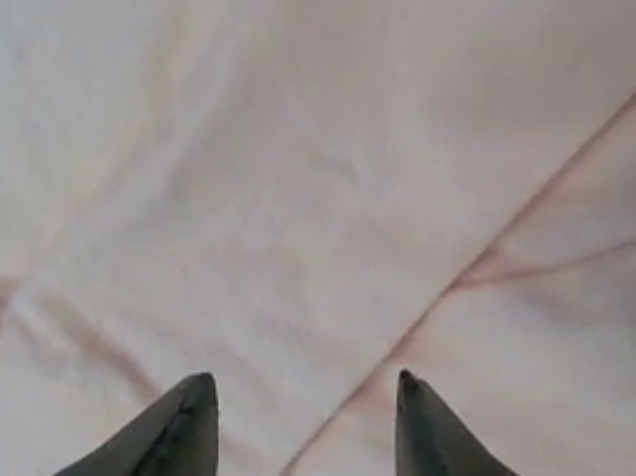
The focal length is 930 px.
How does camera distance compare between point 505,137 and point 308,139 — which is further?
point 308,139

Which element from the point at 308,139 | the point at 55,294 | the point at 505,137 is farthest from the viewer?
the point at 55,294

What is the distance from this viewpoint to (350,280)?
22.9 cm

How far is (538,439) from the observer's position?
0.718 feet

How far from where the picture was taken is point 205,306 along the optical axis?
0.258m

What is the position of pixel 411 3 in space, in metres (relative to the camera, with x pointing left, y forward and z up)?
(-0.020, 0.194, 0.049)

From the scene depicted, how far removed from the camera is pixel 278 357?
0.824ft

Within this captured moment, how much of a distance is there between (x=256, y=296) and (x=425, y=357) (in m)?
0.049

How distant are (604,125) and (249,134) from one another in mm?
86

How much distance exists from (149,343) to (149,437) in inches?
6.51

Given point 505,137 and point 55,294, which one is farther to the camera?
point 55,294

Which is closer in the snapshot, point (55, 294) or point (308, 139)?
point (308, 139)

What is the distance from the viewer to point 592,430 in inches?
8.28

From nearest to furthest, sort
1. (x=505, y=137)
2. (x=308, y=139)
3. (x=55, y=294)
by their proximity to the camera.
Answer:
(x=505, y=137), (x=308, y=139), (x=55, y=294)

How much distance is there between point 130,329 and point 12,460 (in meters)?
0.100

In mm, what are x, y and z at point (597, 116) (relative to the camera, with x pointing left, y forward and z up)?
(-55, 183, 24)

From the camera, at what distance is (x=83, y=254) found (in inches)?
10.80

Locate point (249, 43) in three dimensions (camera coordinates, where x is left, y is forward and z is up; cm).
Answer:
(1.6, 21.7, 4.5)

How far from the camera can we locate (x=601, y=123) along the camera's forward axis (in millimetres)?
183

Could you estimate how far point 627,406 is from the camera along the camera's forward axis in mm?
204

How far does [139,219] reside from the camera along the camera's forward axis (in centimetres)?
25.7

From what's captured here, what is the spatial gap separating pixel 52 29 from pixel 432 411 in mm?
170

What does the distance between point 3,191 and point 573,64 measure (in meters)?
0.177
